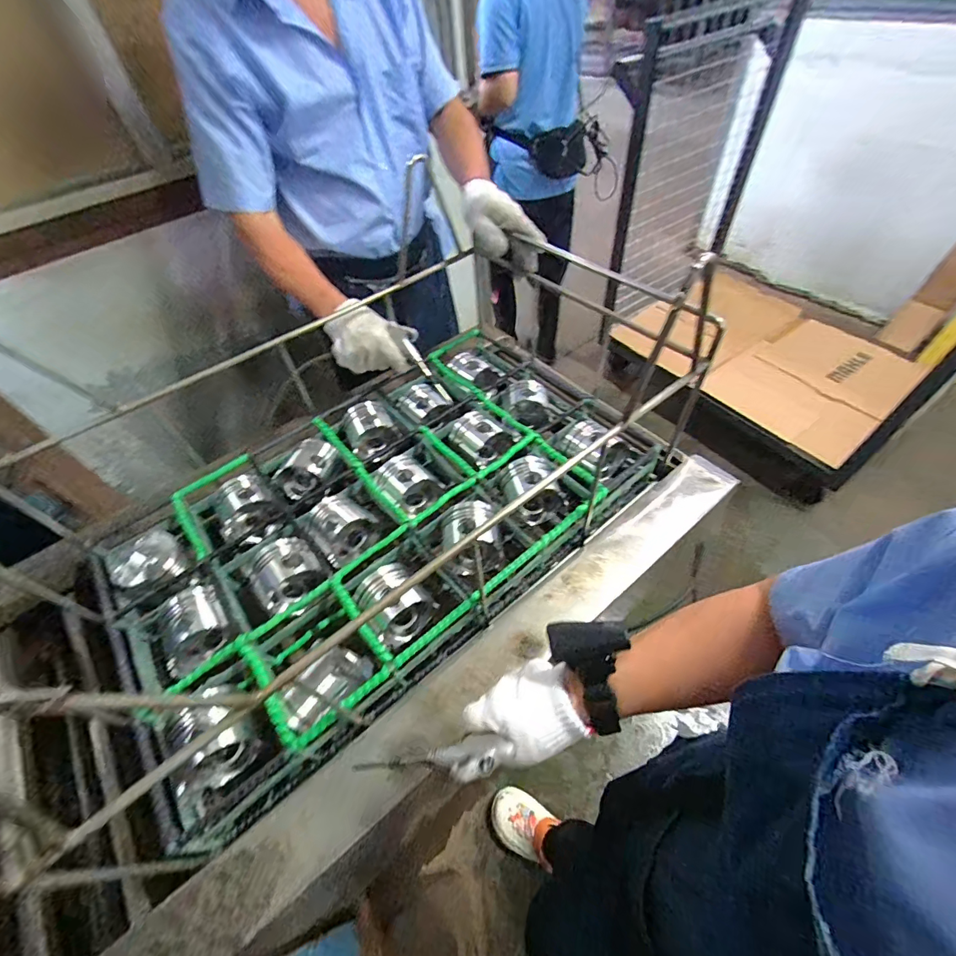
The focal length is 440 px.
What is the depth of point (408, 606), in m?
0.595
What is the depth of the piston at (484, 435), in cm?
81.3
